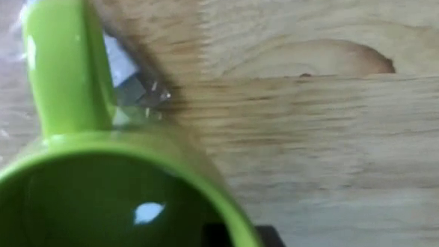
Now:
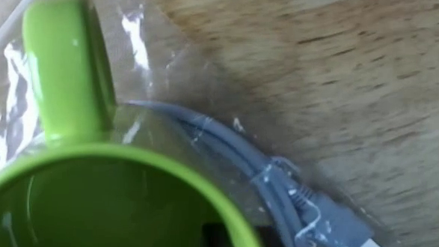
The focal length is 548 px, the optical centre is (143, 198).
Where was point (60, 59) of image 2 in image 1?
moved
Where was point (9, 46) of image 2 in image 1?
out of view
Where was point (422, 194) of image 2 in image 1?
[197, 49]
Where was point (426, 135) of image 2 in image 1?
out of view
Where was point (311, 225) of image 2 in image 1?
hidden
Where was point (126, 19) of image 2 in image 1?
out of view
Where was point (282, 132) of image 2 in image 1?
out of view
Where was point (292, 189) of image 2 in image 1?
hidden
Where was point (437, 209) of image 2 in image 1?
[210, 68]
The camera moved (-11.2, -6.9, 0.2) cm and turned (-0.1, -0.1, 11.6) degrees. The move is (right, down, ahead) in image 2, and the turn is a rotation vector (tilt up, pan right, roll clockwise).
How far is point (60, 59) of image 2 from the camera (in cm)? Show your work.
Same point in image 1: it moved, so can't triangulate
Estimated depth ~ 13.8 cm
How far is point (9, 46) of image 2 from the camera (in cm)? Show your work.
Same point in image 1: out of view, so can't triangulate
Estimated depth ~ 23.1 cm
